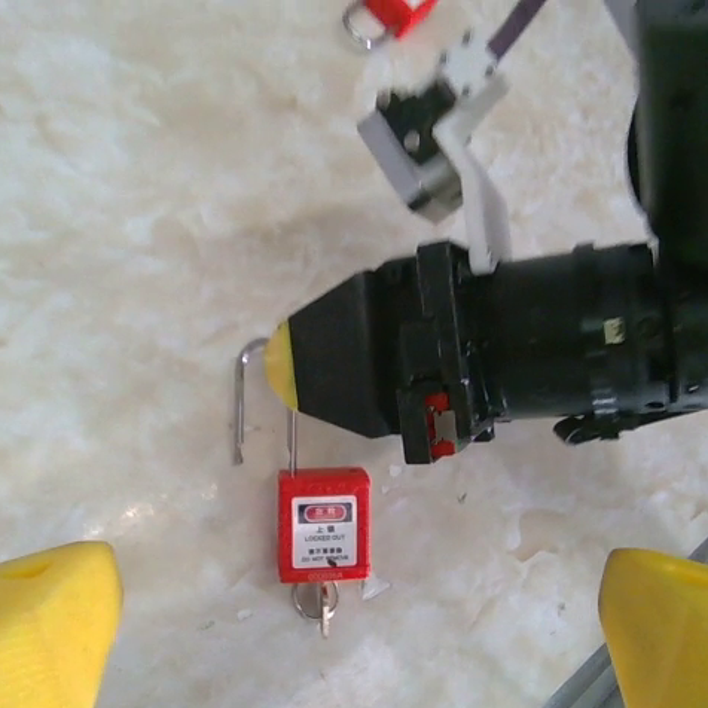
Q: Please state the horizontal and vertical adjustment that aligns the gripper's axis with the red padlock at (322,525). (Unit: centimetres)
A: 1.7 cm to the left and 10.4 cm down.
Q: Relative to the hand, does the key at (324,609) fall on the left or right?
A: Left.
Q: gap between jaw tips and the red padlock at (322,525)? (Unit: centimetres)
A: Approximately 16.6 cm.
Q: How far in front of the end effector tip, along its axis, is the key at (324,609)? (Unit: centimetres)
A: Approximately 12.0 cm.
